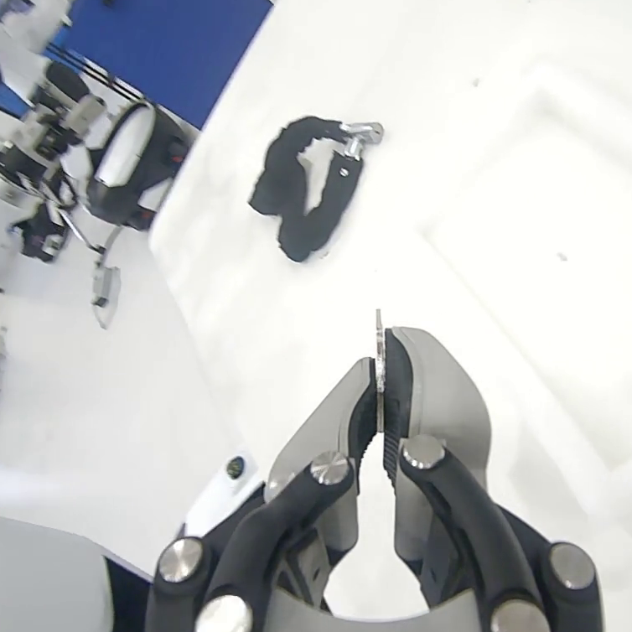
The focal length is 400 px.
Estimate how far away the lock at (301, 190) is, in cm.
41.2
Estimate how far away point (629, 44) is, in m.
0.265
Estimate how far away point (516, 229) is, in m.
0.283
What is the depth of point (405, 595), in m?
0.272
